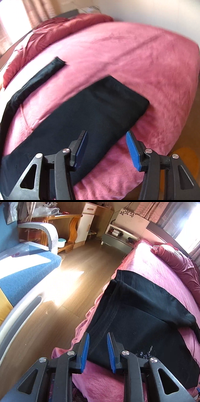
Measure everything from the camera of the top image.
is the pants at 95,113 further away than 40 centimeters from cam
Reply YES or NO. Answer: NO
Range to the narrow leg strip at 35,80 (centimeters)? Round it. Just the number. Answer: 32
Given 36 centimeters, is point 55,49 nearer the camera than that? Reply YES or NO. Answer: NO
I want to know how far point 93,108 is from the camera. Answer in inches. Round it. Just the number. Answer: 8
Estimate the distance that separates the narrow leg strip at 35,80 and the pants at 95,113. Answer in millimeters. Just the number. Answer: 310
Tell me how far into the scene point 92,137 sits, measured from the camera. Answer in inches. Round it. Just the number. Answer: 6
